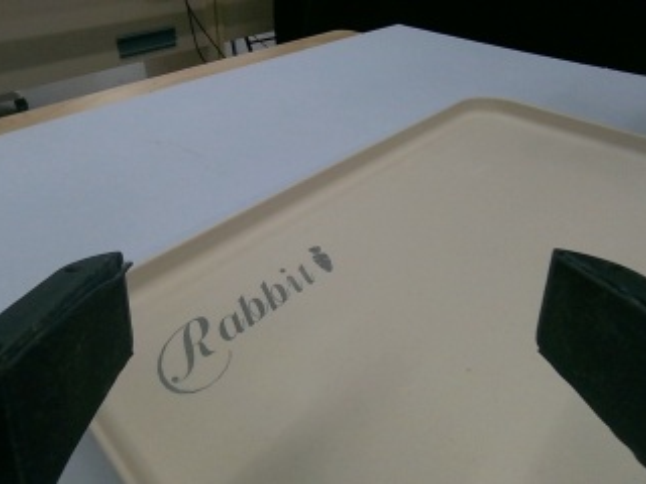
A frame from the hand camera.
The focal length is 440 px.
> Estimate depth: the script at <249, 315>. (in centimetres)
19.1
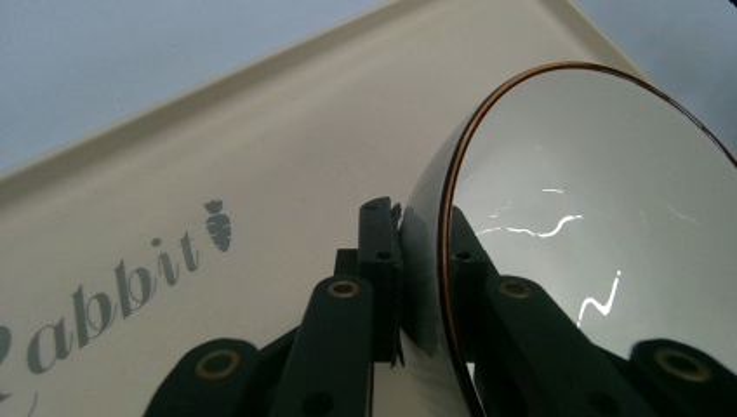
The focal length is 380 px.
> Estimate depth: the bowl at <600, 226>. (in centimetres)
11.8
